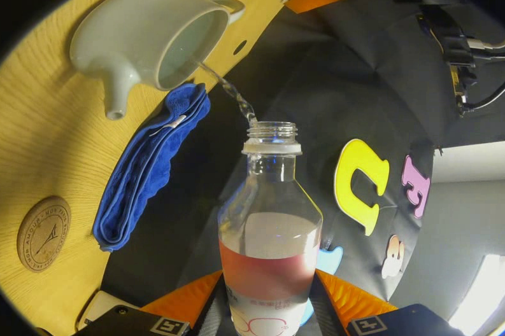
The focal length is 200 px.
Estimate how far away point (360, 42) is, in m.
0.487
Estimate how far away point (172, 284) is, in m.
0.410
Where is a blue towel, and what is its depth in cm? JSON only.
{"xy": [140, 177], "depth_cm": 24.1}
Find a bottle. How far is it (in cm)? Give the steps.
Position in the image: (270, 217)
Endpoints: (219, 233), (320, 233)
Apparent size = 320 - 219 = 101 px
Physical size ~ 5.0 cm
Distance = focal length * physical size / apparent size = 200 * 5.0 / 101 = 9.9 cm
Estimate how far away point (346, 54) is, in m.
0.539
